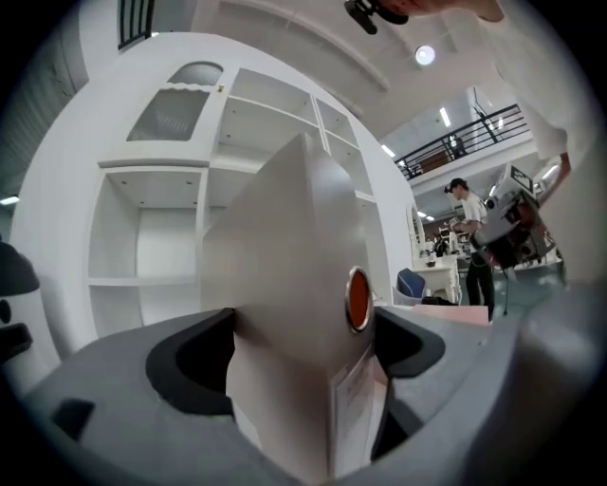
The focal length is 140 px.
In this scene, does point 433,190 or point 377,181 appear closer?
point 377,181

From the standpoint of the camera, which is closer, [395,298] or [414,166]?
[395,298]

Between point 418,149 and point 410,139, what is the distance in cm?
47.0

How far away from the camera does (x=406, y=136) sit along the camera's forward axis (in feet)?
11.221

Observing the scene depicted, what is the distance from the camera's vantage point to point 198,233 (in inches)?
9.89

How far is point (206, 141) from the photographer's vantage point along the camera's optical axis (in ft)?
0.888

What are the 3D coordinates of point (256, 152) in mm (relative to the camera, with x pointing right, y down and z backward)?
(-229, -425, -623)

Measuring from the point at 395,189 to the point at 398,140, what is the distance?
394.0 cm

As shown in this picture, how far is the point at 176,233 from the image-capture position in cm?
40.3

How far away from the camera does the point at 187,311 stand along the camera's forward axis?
37.5cm

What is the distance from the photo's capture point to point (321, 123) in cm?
56.1

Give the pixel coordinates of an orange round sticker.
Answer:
(358, 296)

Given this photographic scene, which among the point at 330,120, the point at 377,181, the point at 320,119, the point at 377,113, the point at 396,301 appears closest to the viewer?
the point at 320,119

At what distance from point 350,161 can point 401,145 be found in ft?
16.350

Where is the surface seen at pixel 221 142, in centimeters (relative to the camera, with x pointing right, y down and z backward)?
(-36.9, -43.4, -52.4)

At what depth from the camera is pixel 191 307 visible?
1.265ft

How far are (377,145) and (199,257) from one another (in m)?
2.277

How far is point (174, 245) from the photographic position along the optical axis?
1.287 ft
